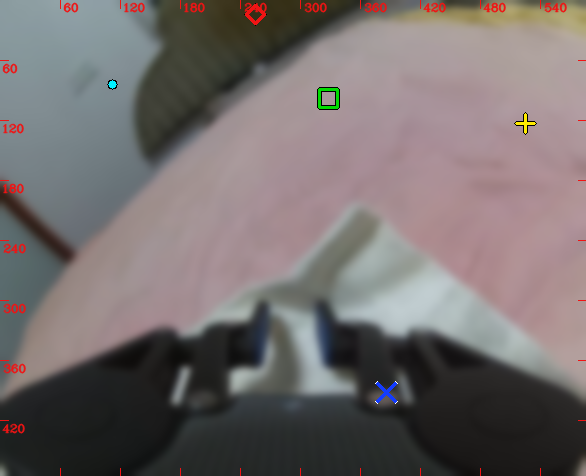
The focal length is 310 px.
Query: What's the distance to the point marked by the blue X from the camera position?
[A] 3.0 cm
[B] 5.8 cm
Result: B
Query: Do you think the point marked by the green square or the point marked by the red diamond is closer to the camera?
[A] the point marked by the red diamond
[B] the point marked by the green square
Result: B
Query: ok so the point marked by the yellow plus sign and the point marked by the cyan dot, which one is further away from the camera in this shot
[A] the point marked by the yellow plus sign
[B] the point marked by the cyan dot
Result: B
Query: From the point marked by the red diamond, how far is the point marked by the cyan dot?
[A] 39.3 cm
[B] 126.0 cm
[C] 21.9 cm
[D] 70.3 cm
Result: D
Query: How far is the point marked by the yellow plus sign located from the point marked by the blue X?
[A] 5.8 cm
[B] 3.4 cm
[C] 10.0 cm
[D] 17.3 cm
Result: D
